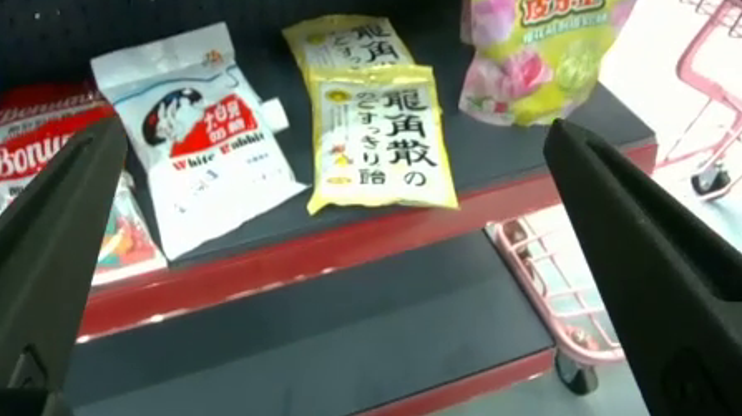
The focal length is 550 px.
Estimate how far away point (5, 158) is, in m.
0.47
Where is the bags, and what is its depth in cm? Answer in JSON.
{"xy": [198, 143], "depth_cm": 49.3}
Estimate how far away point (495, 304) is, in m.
0.85
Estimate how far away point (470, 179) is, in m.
0.52
